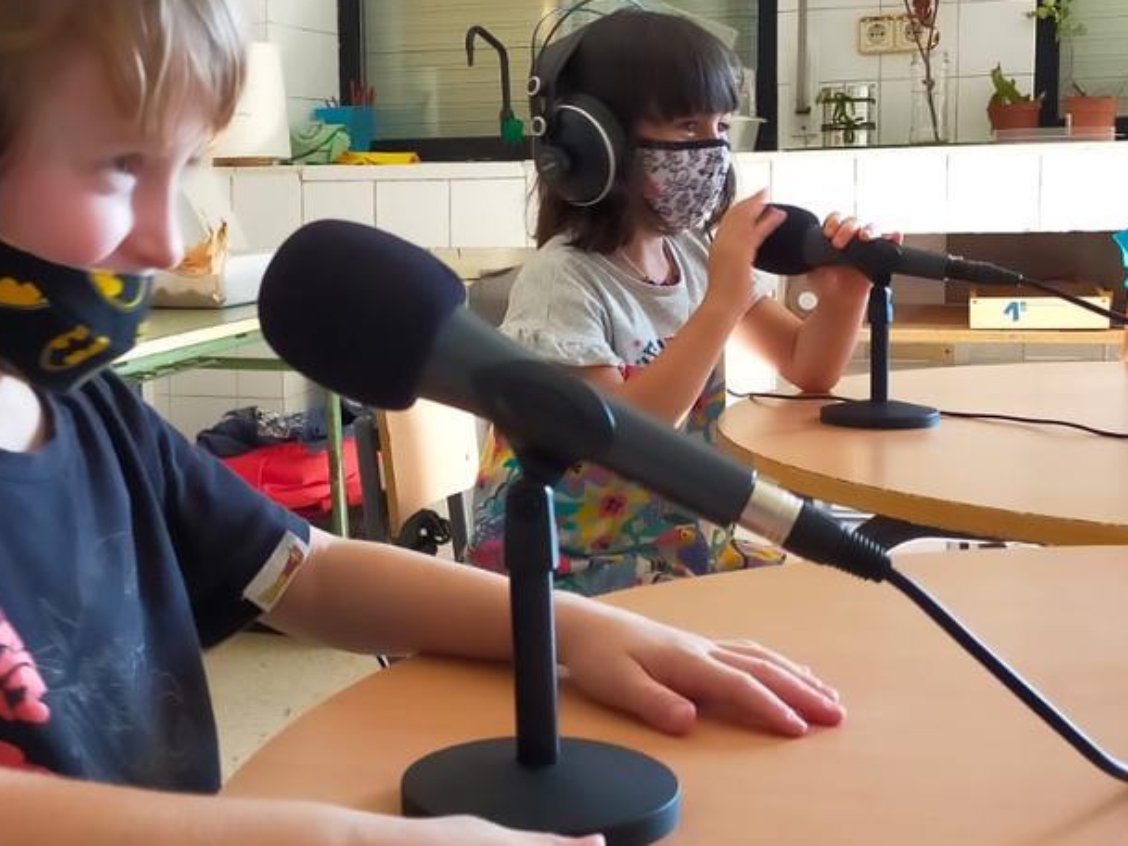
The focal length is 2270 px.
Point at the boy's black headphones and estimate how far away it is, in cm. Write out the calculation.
Location: (574, 117)
Edge pixels: (561, 8), (583, 205)
Apparent span = sqrt((583 - 561)^2 + (205 - 8)^2) = 198 px
True span: about 14.9 cm
Depth = focal length * true span / apparent span = 2270 * 14.9 / 198 = 170.8 cm
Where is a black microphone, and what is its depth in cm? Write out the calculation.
Location: (474, 370)
Edge pixels: (269, 264), (887, 574)
Apparent span = sqrt((887 - 269)^2 + (574 - 264)^2) = 691 px
True span: about 23.0 cm
Depth = focal length * true span / apparent span = 2270 * 23.0 / 691 = 75.6 cm
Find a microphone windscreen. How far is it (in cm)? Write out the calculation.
Location: (357, 310)
Edge pixels: (268, 268), (433, 344)
Apparent span = sqrt((433 - 268)^2 + (344 - 268)^2) = 182 px
True span: about 6.2 cm
Depth = focal length * true span / apparent span = 2270 * 6.2 / 182 = 77.3 cm
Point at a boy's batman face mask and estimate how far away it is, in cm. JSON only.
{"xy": [47, 314], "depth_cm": 89.8}
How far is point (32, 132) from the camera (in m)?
0.868
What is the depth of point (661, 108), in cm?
174.4
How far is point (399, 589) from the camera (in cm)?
102.4
